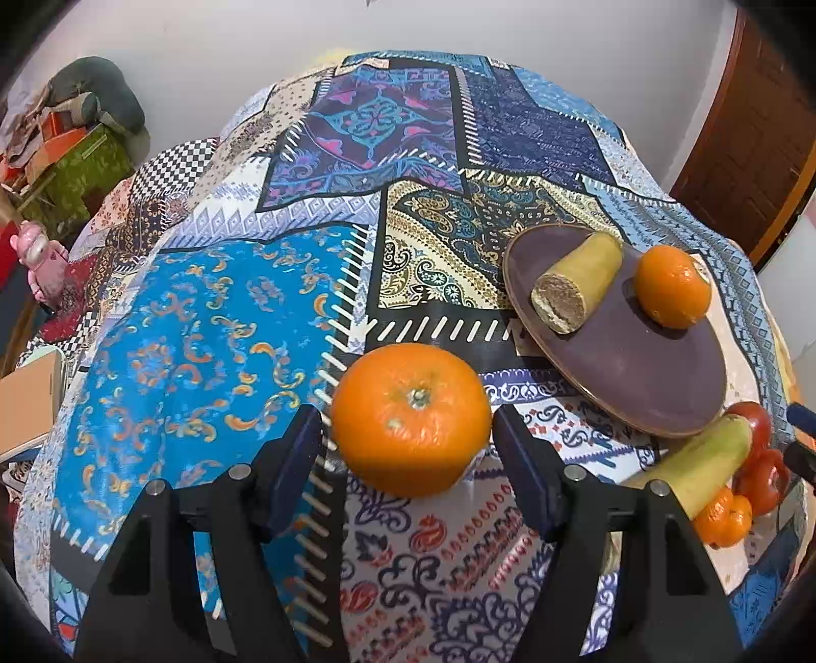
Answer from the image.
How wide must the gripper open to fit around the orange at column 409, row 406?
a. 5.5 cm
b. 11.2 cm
a.
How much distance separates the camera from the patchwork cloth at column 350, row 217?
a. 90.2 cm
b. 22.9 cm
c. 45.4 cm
b.
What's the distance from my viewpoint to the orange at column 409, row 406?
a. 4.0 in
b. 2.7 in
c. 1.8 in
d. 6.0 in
a.
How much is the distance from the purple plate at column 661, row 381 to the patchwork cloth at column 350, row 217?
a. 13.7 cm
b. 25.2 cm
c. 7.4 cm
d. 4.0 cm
b.
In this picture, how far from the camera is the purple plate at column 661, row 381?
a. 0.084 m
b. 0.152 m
b.
